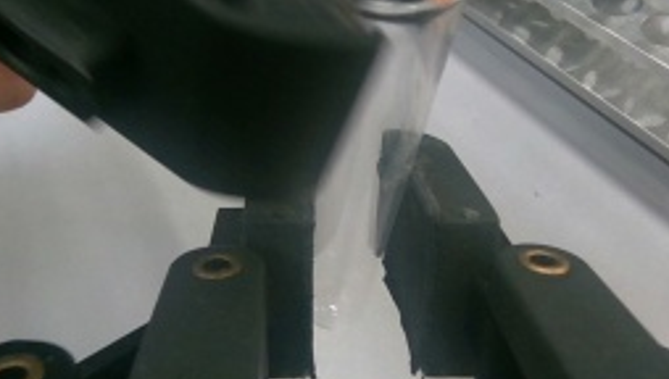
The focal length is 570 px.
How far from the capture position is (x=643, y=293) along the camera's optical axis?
201 millimetres

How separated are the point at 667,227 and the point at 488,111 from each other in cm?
8.3

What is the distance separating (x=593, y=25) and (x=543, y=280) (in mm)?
182

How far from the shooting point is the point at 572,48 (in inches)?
9.62

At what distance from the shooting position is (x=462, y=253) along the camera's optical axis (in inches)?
3.15

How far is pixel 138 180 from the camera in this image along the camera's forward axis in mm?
248

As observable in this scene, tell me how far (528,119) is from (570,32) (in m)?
0.039

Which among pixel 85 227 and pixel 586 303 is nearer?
pixel 586 303

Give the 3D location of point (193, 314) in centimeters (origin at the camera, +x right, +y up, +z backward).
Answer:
(-1.6, -1.4, -6.4)

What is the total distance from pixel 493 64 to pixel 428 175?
0.663ft

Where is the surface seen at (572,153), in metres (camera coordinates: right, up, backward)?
(0.097, 0.015, -0.239)

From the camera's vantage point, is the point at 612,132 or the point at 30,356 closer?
the point at 30,356

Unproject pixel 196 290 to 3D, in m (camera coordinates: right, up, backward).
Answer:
(-0.017, -0.012, -0.069)

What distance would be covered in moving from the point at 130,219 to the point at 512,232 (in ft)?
0.502

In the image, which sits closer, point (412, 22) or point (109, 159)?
point (412, 22)

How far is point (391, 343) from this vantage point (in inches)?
7.75

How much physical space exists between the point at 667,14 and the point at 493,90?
76 millimetres

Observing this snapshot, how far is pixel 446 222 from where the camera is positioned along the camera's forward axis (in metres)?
0.079

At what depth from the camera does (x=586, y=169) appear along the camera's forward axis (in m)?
0.234

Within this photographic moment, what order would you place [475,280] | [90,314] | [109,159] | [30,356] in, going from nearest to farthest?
[30,356] → [475,280] → [90,314] → [109,159]

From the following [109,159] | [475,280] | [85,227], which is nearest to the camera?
[475,280]

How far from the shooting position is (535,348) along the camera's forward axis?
0.210 ft

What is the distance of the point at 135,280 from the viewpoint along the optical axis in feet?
0.715
